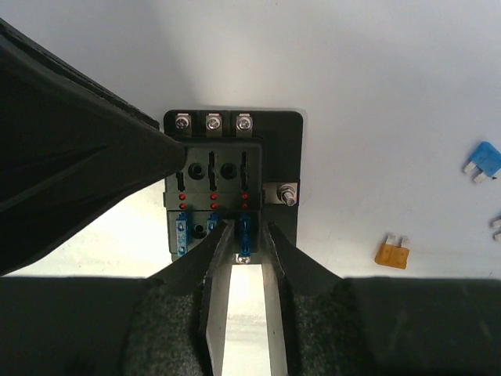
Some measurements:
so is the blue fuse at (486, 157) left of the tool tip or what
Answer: no
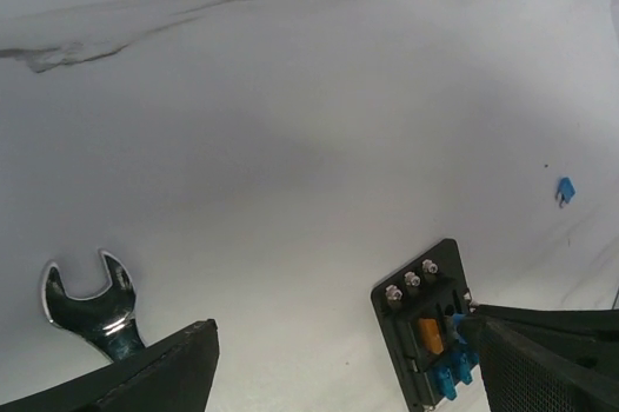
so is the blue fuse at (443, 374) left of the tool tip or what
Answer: no
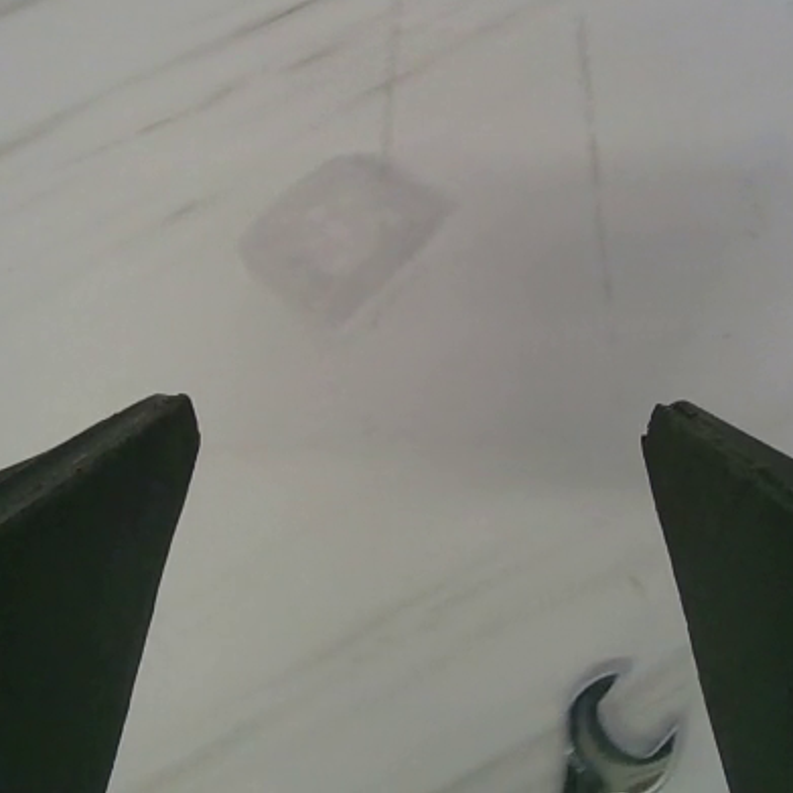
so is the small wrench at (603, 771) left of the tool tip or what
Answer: no
